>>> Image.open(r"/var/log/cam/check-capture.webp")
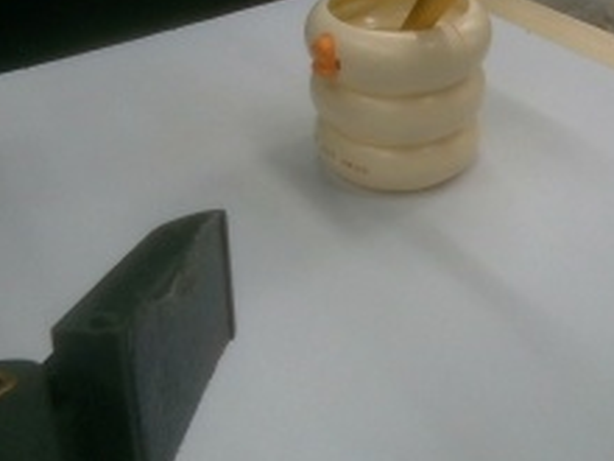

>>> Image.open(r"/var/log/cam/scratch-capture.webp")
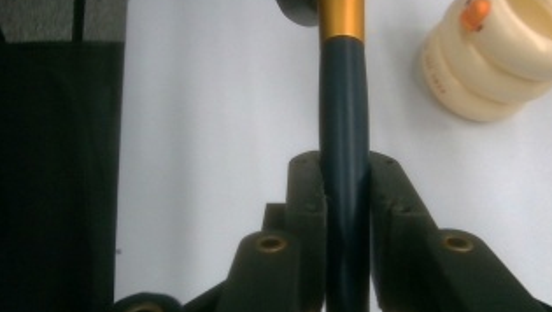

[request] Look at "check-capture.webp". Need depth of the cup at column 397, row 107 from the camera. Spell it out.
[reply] Twelve inches.
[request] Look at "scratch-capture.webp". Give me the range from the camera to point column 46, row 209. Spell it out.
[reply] Eleven inches.
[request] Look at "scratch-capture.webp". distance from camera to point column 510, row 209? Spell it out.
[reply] Twelve inches.
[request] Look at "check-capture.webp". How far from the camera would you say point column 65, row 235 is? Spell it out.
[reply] Fourteen inches.
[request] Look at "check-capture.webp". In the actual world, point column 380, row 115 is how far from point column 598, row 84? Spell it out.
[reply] Nine inches.
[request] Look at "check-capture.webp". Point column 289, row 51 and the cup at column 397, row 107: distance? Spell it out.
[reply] Nine inches.
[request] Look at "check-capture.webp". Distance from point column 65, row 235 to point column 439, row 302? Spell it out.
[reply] Eight inches.
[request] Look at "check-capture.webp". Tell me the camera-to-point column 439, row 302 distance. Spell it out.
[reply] Eleven inches.
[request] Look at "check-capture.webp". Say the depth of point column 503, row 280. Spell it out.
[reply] Twelve inches.
